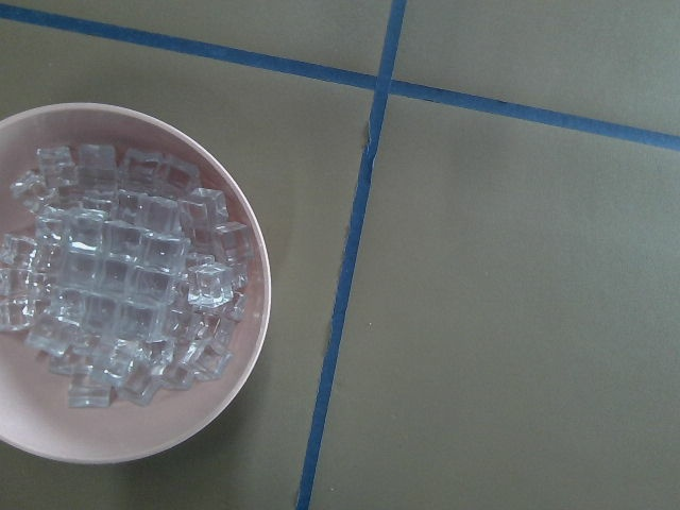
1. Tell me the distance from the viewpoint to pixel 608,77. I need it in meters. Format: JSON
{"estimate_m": 0.363}
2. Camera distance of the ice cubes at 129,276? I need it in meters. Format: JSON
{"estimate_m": 0.314}
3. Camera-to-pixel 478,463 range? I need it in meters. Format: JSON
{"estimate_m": 0.383}
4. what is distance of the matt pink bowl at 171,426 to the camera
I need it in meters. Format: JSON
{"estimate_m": 0.300}
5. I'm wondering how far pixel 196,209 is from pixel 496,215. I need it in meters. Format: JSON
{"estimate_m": 0.217}
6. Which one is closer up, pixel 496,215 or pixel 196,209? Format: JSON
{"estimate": "pixel 196,209"}
